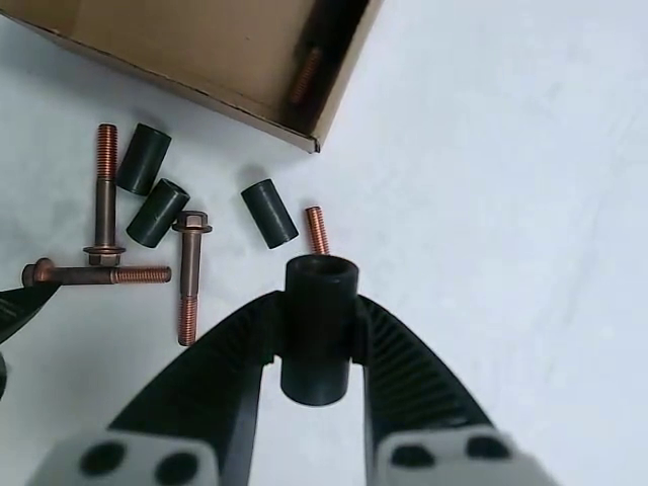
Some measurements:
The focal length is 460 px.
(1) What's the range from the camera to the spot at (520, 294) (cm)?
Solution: 25.7 cm
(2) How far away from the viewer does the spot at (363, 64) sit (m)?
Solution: 0.241 m
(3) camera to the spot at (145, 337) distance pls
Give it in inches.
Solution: 10.2 in
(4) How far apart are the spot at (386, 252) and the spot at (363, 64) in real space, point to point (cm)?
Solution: 10.1 cm
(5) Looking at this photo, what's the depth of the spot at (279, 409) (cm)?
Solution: 26.4 cm
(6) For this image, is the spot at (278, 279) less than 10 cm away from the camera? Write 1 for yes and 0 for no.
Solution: 0
